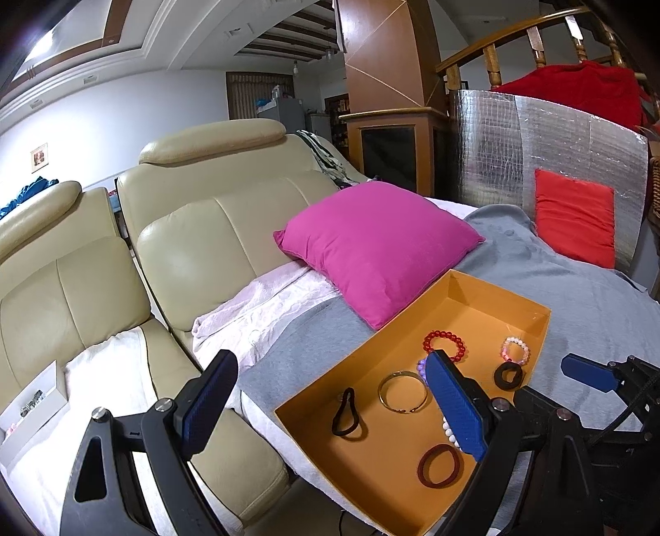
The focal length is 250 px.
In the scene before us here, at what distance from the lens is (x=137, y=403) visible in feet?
0.926

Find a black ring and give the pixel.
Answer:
[508, 374]

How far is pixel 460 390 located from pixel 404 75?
1147 millimetres

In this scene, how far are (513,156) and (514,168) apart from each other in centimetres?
5.3

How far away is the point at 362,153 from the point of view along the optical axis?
1.068 metres

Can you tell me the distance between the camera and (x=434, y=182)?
3.263 ft

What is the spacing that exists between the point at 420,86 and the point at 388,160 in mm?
380

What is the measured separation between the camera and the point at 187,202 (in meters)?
0.576

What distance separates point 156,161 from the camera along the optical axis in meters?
0.534

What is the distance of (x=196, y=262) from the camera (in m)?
0.518

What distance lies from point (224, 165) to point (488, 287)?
73.9 centimetres

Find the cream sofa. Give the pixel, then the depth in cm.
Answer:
(198, 231), 53.1 cm

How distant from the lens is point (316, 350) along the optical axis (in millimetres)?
385

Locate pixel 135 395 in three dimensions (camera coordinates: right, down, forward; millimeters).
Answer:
(-319, 183, 295)

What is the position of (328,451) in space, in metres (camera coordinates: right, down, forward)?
(-0.002, 0.188, 0.242)

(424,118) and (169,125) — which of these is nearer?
(424,118)

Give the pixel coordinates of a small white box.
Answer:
[31,406]

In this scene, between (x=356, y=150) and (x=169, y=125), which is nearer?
(x=356, y=150)

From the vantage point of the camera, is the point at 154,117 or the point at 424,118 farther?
the point at 154,117

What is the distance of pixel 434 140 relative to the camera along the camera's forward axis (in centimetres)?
88.6
